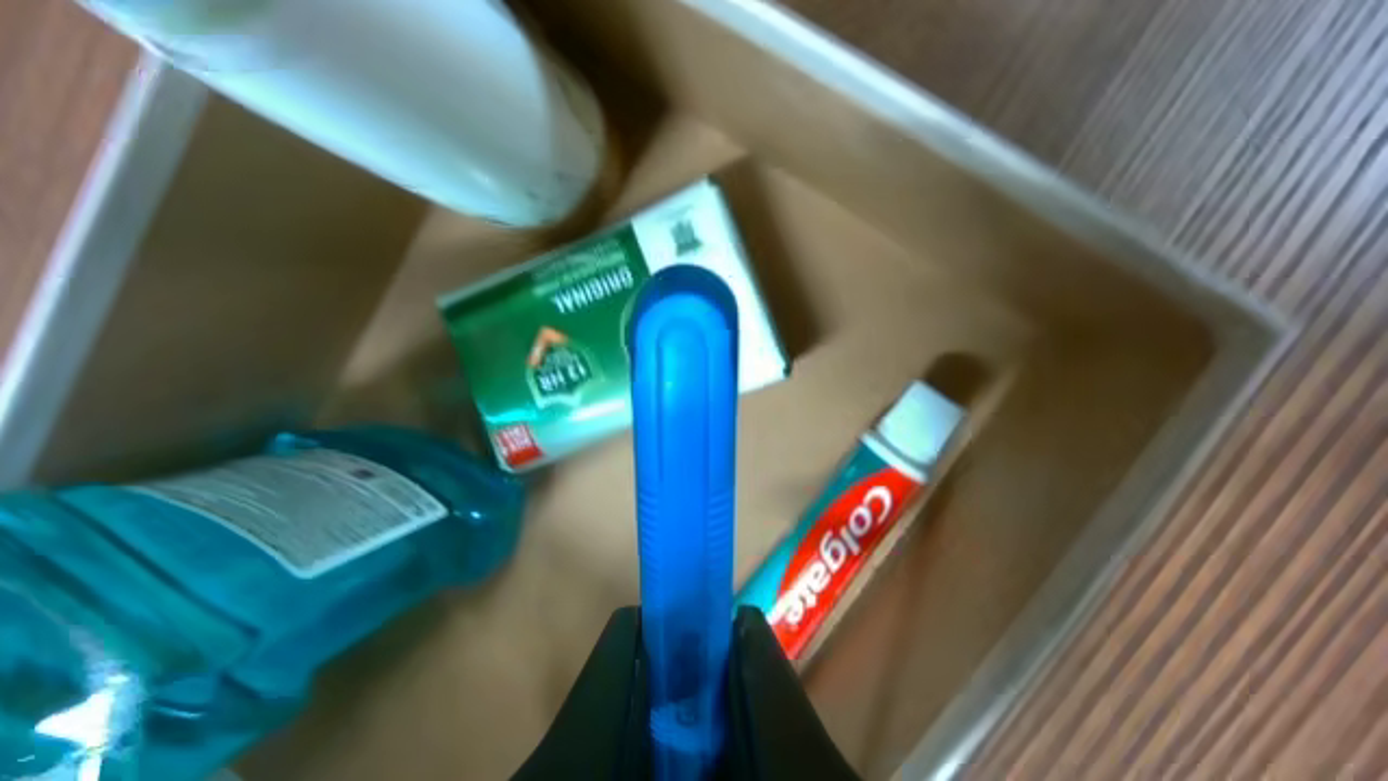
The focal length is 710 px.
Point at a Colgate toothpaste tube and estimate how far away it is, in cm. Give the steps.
Location: (797, 586)
Edges: (822, 494), (881, 537)
Size in the image = sqrt((881 - 822)**2 + (537 - 494)**2) = 73 px
Actual size ~ 2.1 cm
Depth = focal length * actual size / size in the image = 710 * 2.1 / 73 = 20.4 cm
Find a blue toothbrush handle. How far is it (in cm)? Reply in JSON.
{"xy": [682, 337], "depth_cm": 6.3}
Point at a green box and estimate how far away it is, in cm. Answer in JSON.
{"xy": [536, 322], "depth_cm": 19.3}
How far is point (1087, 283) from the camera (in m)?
0.125
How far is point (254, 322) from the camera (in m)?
0.183
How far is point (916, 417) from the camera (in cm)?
19.9
